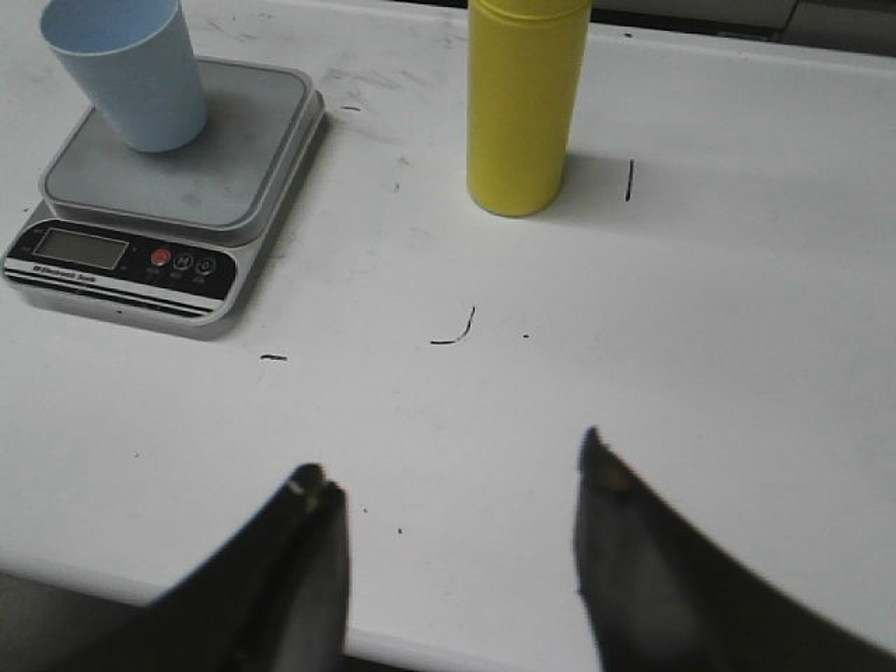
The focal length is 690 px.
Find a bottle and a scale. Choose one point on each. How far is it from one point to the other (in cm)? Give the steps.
Bottle: pixel (527, 42), depth ≈ 34.1 cm
Scale: pixel (154, 241), depth ≈ 42.1 cm
Gap across the image ≈ 23.4 cm
Depth gap = 42.1 − 34.1 = 8.0 cm
Total distance = √(gap across the image² + depth gap²) = √(23.4² + 8.0²) = 24.7 cm
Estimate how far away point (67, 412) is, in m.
0.386
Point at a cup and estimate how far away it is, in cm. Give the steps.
Location: (126, 49)
Opposite edges: (78, 84), (192, 53)
Apparent size = √((192 − 78)² + (84 − 53)²) = 118 px
True size ≈ 6.3 cm
Distance from the camera = focal length × true size ÷ apparent size = 690 × 6.3 ÷ 118 = 36.8 cm
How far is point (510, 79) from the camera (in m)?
0.360
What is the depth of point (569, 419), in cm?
37.9
